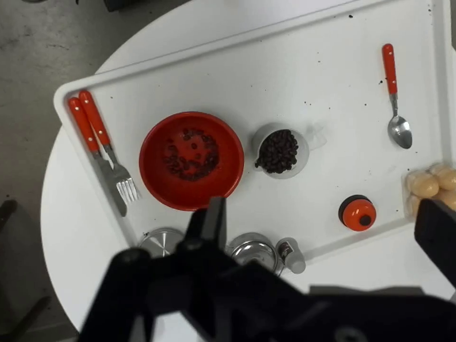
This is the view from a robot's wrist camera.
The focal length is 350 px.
The distance between the camera and the white tray at x=244, y=40 comes out to 54.8cm.
To fit around the orange timer at x=358, y=214, the fingers should spread 6.9cm.
Along the camera's viewing axis, the shaker at x=291, y=255 is 63.8cm out.
The red-handled spoon at x=392, y=90 lies at roughly 62.6cm from the camera.
